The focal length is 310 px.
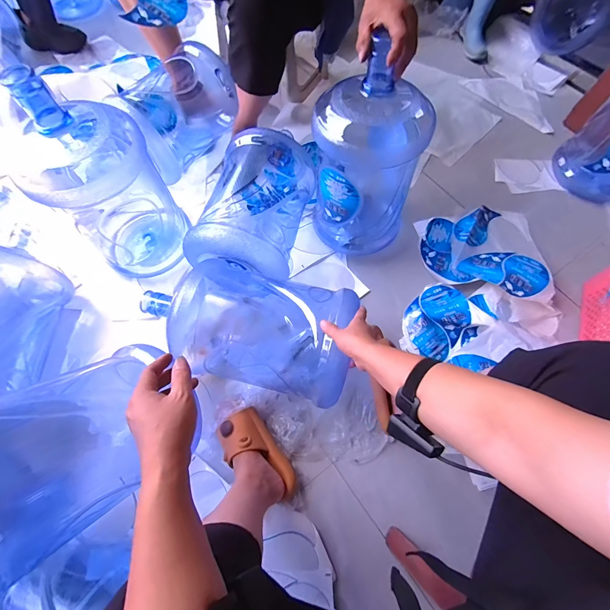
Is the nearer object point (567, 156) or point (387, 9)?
point (387, 9)

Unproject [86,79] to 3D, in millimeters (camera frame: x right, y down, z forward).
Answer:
(-688, -710, 979)

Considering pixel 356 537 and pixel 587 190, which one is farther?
pixel 587 190

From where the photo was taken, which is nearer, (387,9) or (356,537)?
(387,9)

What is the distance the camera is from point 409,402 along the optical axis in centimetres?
38.6

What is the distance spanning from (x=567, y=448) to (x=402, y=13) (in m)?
0.66

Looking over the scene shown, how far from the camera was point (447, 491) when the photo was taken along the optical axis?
2.237 feet

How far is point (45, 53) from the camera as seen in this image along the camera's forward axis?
4.268 ft

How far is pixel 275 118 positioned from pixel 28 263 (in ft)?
2.87

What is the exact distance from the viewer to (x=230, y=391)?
0.75 m

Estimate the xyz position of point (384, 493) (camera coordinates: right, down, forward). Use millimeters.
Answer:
(179, 422, 700)

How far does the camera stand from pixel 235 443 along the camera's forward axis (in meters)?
0.65

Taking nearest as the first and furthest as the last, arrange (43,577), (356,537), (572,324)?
(43,577) < (356,537) < (572,324)

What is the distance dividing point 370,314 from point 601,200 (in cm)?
89.5

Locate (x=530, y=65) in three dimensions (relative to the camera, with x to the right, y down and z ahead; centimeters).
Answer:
(91.3, -96.9, 125.8)

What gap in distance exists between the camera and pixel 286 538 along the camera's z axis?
2.134 feet

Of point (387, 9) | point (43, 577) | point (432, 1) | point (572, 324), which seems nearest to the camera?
point (43, 577)

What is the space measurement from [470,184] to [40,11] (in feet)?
5.73

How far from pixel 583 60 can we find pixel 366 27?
129.2cm

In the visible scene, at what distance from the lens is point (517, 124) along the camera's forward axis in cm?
117.7

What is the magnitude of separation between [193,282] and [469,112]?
1242 millimetres

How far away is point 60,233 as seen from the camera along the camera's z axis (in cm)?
86.1

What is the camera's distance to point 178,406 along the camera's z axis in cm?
31.3
